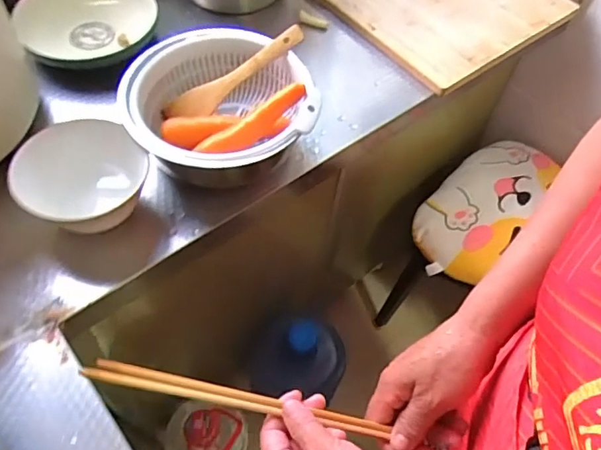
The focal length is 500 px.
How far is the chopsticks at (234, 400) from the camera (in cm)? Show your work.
Edge pixels: (82, 368), (391, 430)
True span: about 24.0 cm
Span in the image = sqrt((391 - 82)^2 + (430 - 368)^2) = 315 px
Distance = focal length * true span / span in the image = 500 * 24.0 / 315 = 38.1 cm
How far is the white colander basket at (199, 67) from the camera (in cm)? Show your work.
Edge pixels: (117, 108), (321, 108)
True span: about 25.0 cm
Span in the image = 321 - 117 = 204 px
Distance = focal length * true span / span in the image = 500 * 25.0 / 204 = 61.3 cm
